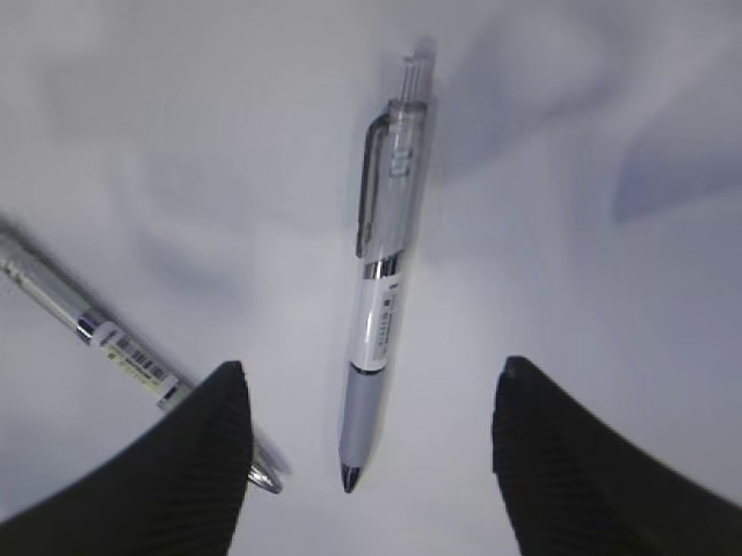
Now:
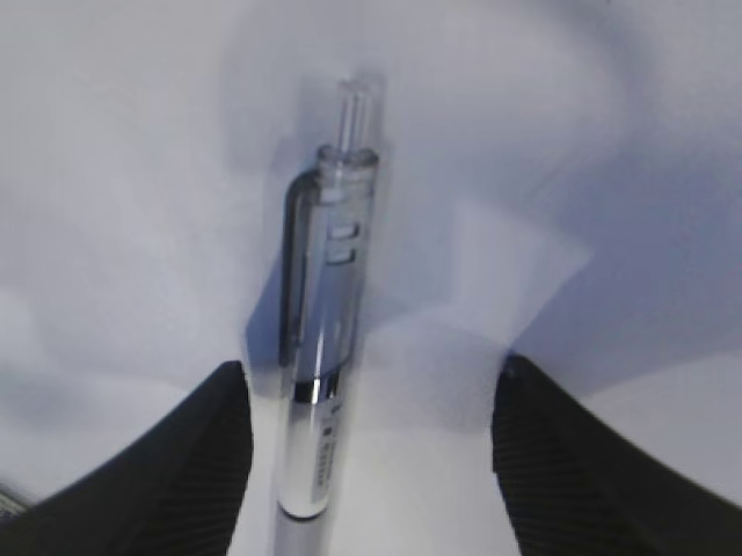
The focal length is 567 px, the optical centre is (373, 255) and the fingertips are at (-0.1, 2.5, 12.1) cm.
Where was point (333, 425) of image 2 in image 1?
[391, 299]
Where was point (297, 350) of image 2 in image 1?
[368, 238]
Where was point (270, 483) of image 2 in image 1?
[348, 337]
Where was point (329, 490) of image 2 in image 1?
[388, 352]
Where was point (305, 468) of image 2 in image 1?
[369, 331]
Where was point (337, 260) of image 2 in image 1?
[397, 173]
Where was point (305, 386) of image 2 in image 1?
[371, 266]
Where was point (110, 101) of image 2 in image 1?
[251, 46]
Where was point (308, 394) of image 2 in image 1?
[373, 272]
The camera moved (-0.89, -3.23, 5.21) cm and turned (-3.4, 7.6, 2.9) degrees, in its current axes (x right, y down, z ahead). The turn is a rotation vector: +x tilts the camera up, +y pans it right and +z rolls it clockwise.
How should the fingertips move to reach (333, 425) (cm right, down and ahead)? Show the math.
Match in image 1: (391, 299)
Lens distortion: small
With the camera's turn undone = (391, 299) rotated by (3.4, -7.6, -2.9) degrees = (317, 266)
Disparity in y = 266 - 425 = -159 px
Pixels from centre = 266 - 255 = 11 px
Depth = (focal length × move down - pixels from centre × move ahead) / disparity = (567 × (-3.23) - 11 × 5.21) / (-159) = (-1831.41 - 57.31) / (-159) = -1888.72 / (-159) = 11.9 cm
Right of the camera = (x - centre x) × depth / focal length = (333 - 373) × 11.9 / 567 = -0.8 cm
Down from the camera = (y - centre y) × depth / focal length = (425 - 255) × 11.9 / 567 = 3.6 cm
From the fingertips = (right, down, depth) - fingertips = (-0.8, 3.6, 11.9) - (-0.1, 2.5, 12.1) = (-0.7, 1.1, -0.2) cm
Is that point where the fingertips would close? yes
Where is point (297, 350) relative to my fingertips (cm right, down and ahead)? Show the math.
Match in image 1: (368, 238)
Lens distortion: small
With the camera's turn undone = (368, 238) rotated by (3.4, -7.6, -2.9) degrees = (290, 206)
Disparity in y = 206 - 350 = -144 px
Pixels from centre = 206 - 255 = -49 px
Depth = (focal length × move down - pixels from centre × move ahead) / disparity = (567 × (-3.23) - (-49) × 5.21) / (-144) = (-1831.41 - (-255.29)) / (-144) = -1576.12 / (-144) = 10.9 cm
Right of the camera = (x - centre x) × depth / focal length = (297 - 373) × 10.9 / 567 = -1.5 cm
Down from the camera = (y - centre y) × depth / focal length = (350 - 255) × 10.9 / 567 = 1.8 cm
From the fingertips = (right, down, depth) - fingertips = (-1.5, 1.8, 10.9) - (-0.1, 2.5, 12.1) = (-1.4, -0.7, -1.2) cm
Is that point where the fingertips would close? maybe
